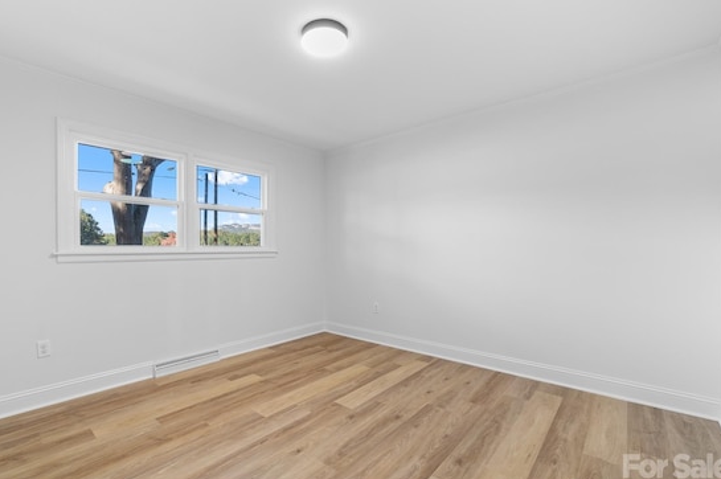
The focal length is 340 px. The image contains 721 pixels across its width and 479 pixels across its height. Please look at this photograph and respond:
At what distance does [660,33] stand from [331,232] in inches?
141

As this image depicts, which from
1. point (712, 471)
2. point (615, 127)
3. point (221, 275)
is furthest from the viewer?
point (221, 275)

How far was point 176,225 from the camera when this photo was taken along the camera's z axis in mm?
3277

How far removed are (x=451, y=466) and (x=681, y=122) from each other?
9.36 feet

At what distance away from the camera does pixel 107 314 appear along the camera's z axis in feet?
8.89

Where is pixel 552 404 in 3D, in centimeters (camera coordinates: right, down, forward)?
(142, 124, 261)

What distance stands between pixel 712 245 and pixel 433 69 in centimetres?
231

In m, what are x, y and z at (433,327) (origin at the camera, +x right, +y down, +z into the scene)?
(0.78, 0.98, 3.78)

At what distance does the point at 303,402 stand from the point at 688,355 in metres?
2.79

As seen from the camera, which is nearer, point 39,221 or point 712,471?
point 712,471

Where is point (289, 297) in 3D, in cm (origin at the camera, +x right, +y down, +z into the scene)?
(-95, 75, 432)

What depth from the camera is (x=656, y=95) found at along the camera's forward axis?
8.93 ft

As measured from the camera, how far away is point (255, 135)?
3.96 m

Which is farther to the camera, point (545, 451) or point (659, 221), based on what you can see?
point (659, 221)

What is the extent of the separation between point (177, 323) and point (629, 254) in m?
3.93

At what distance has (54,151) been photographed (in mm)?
2480

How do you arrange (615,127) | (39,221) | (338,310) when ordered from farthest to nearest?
(338,310), (615,127), (39,221)

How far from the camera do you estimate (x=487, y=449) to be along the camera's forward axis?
6.56 ft

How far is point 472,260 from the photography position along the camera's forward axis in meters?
3.53

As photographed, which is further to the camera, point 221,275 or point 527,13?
point 221,275

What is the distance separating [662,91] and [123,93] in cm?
430

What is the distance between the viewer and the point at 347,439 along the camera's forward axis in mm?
2042

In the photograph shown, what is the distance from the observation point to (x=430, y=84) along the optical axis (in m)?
2.96
